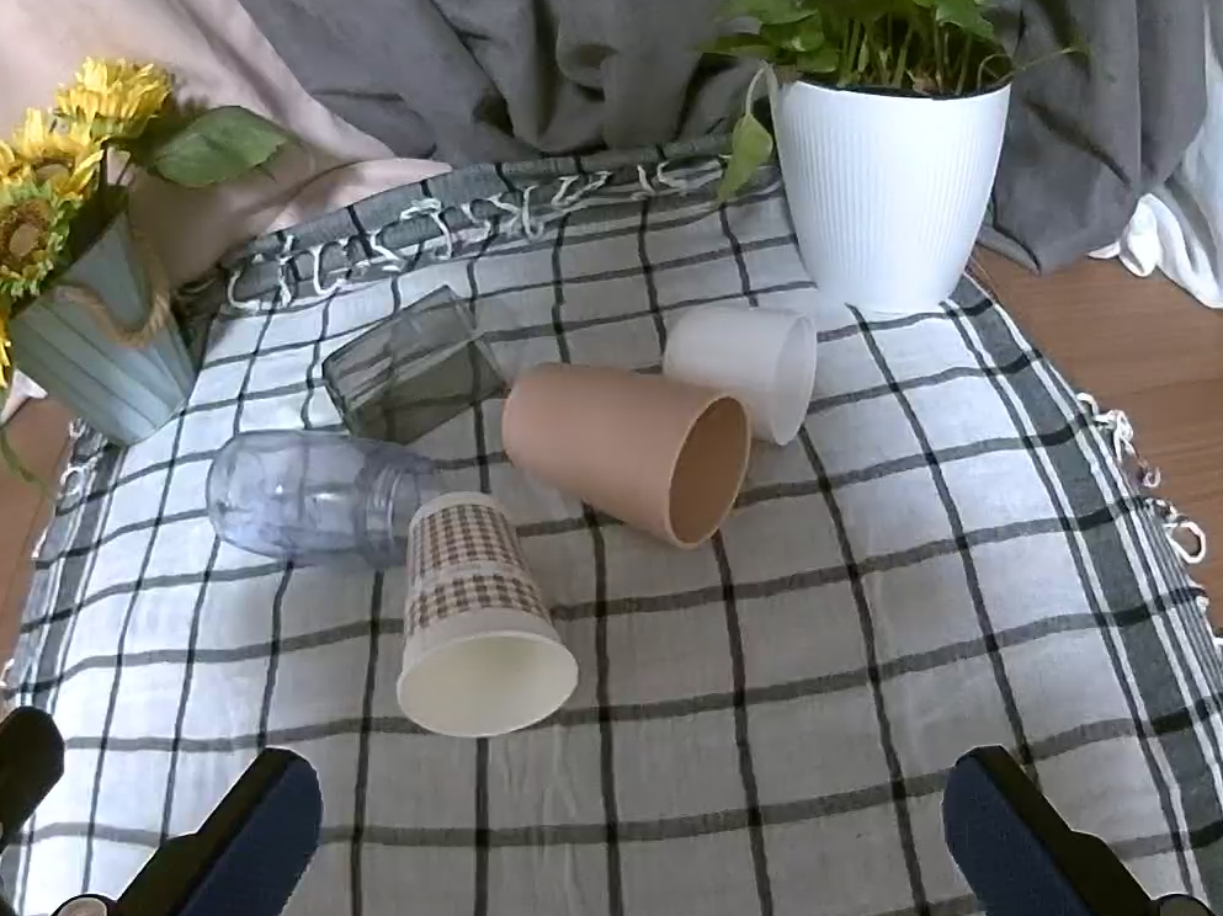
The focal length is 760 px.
Q: Report the depth value at the houndstooth paper cup at (485,665). Give it in mm. Return JSON.
A: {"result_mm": 291}
Q: To pick up the houndstooth paper cup at (485,665), how wide is it across? Give it in mm. Return JSON.
A: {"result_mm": 59}
Q: Which has the lower depth value, the small white cup at (759,353) or the sunflower pot at (96,336)? Return JSON.
A: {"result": "small white cup"}
Q: Q: distance between the small white cup at (759,353) and the white plant pot at (889,181)? Give it in mm. Return JSON.
A: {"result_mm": 129}
Q: Depth reading at the white plant pot at (889,181)? Give it in mm. Return JSON.
A: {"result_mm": 358}
